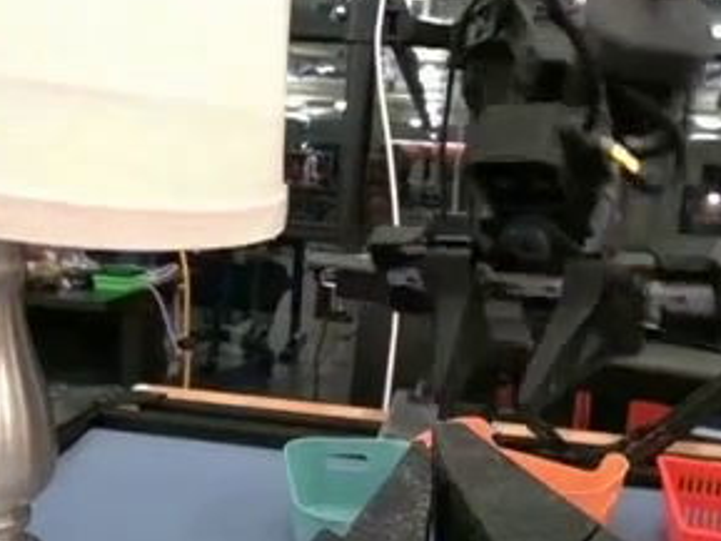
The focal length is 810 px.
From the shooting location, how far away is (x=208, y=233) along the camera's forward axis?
29.9 cm

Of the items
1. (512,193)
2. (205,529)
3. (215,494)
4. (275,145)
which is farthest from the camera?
(215,494)

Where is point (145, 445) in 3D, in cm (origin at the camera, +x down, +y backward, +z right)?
(16.5, -74.5, -20.2)

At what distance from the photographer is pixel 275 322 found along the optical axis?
3.445 m

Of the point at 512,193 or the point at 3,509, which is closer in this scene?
the point at 3,509

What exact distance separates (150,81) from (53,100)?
0.035m

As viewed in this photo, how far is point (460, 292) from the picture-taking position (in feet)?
1.329

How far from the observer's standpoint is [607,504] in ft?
1.903

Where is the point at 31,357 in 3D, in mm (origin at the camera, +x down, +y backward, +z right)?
(41, -367, -153)

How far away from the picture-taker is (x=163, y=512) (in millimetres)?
605

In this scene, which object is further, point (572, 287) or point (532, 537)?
point (572, 287)

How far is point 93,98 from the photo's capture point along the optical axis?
26.3 centimetres

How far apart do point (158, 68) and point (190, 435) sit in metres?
0.559

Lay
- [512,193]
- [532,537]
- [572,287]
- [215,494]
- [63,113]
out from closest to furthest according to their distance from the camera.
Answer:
[532,537] → [63,113] → [572,287] → [512,193] → [215,494]

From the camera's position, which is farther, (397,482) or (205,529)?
(205,529)

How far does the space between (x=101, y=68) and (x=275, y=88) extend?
0.293ft

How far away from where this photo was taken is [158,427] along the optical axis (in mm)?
782

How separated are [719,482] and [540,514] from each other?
25.32 inches

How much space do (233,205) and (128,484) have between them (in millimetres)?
418

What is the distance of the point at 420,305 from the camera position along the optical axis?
463 mm

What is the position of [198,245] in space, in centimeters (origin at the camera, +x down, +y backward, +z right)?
(-0.9, -29.6, -6.0)

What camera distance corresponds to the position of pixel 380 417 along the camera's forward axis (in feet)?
2.866

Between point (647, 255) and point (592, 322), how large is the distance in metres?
0.040
